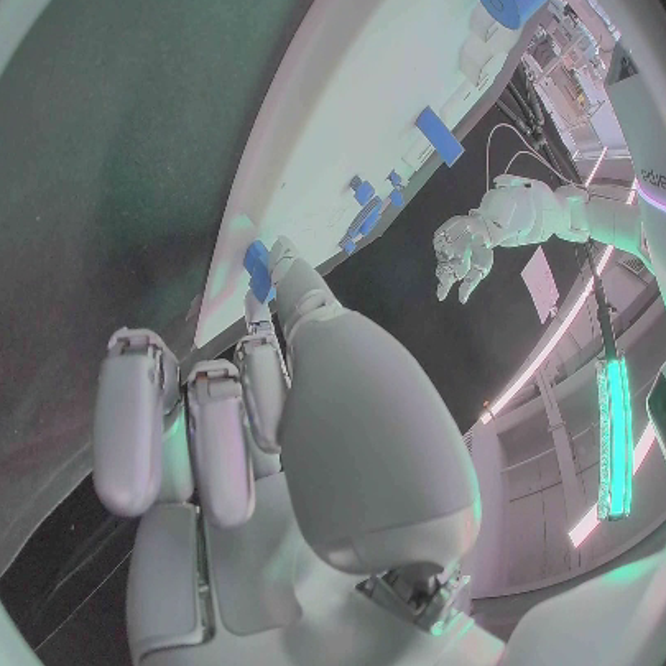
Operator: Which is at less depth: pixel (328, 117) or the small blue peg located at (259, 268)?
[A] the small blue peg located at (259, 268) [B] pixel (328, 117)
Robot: [B]
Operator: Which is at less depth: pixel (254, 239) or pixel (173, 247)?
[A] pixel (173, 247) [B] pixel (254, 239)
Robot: [A]
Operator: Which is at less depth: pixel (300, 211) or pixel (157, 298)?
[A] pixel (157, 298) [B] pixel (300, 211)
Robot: [A]
